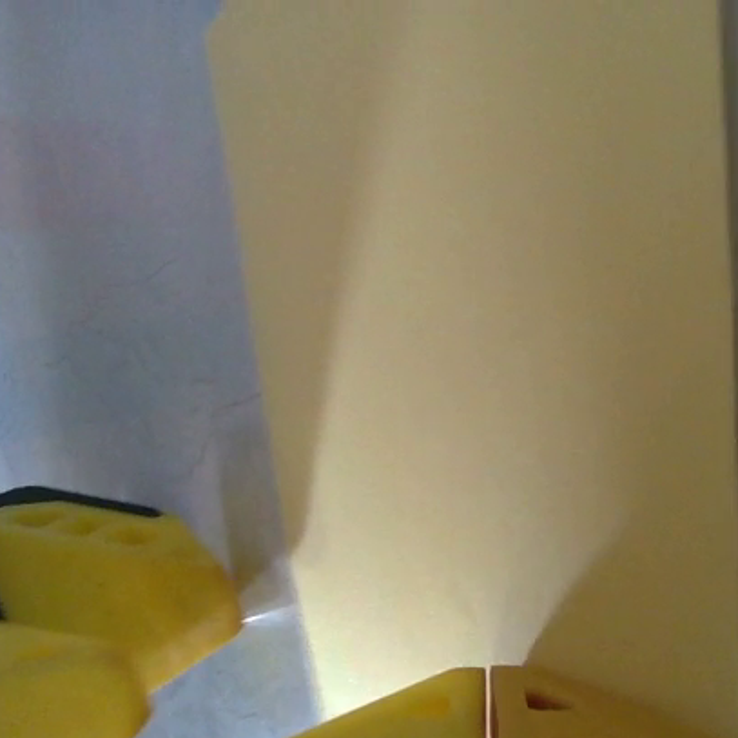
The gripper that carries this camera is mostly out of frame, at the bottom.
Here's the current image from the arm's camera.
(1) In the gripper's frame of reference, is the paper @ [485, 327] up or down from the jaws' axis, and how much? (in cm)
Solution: up 5 cm
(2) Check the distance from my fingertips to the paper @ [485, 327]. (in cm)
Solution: approx 5 cm
